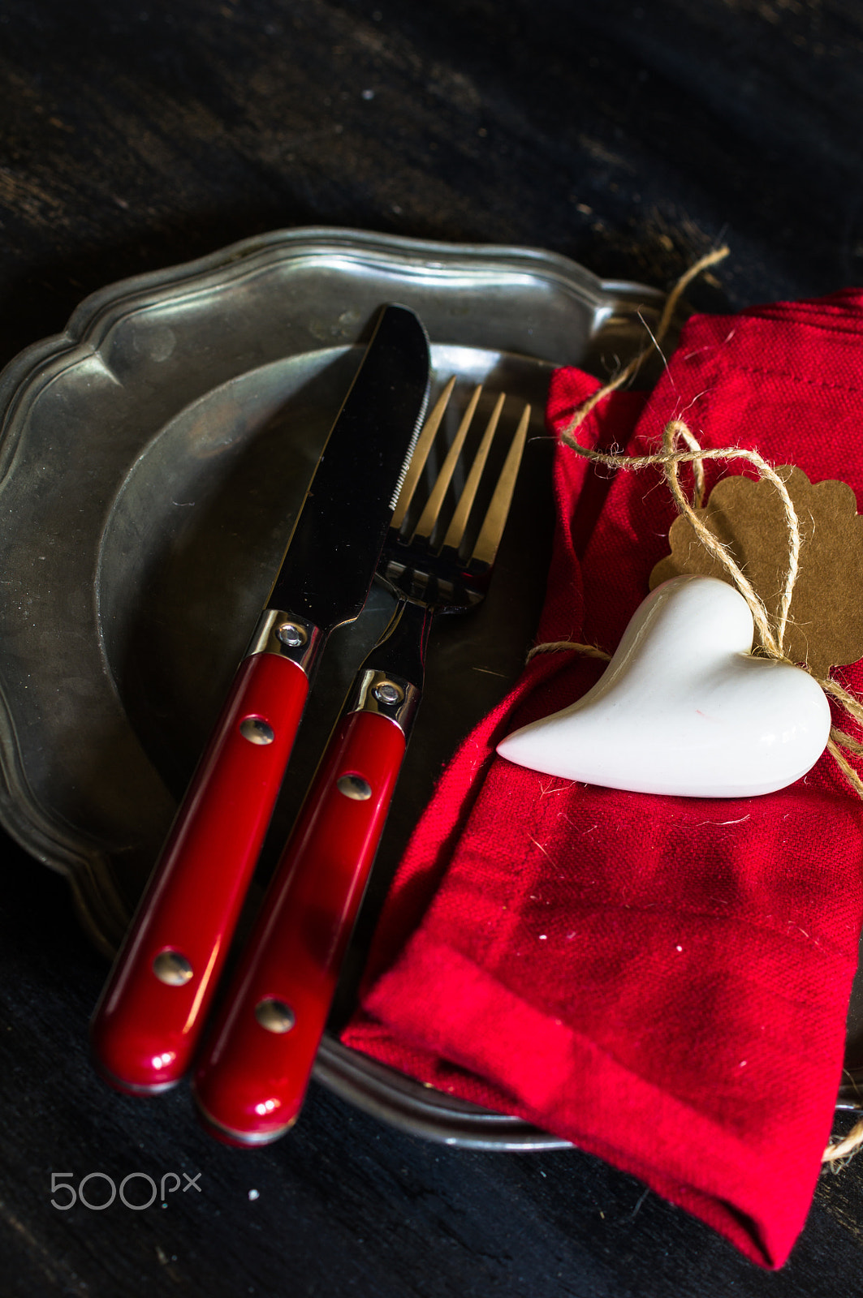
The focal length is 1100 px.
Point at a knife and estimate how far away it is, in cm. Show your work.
Pixel: (260, 727)
Endpoints: (123, 1084), (416, 318)
Size in pixels = √((416 - 123)² + (1084 - 318)²) = 820 px
Physical size ≈ 20.6 cm
Distance = focal length · physical size / size in pixels = 1100 · 20.6 / 820 = 27.6 cm
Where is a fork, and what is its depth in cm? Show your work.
Pixel: (348, 795)
Endpoints: (229, 1142), (499, 395)
Size in pixels = √((499 - 229)² + (1142 - 395)²) = 794 px
Physical size ≈ 19.4 cm
Distance = focal length · physical size / size in pixels = 1100 · 19.4 / 794 = 26.9 cm
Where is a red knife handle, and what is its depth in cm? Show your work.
Pixel: (200, 883)
Endpoints: (122, 1089), (282, 657)
Size in pixels = √((282 - 122)² + (1089 - 657)²) = 461 px
Physical size ≈ 10.5 cm
Distance = focal length · physical size / size in pixels = 1100 · 10.5 / 461 = 25.1 cm
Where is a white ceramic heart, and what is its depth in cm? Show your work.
Pixel: (685, 707)
Endpoints: (498, 745), (817, 685)
Size in pixels = √((817 - 498)² + (745 - 685)²) = 325 px
Physical size ≈ 8.5 cm
Distance = focal length · physical size / size in pixels = 1100 · 8.5 / 325 = 28.8 cm
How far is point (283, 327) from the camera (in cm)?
37.4
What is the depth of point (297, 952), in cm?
25.1
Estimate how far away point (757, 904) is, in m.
0.280
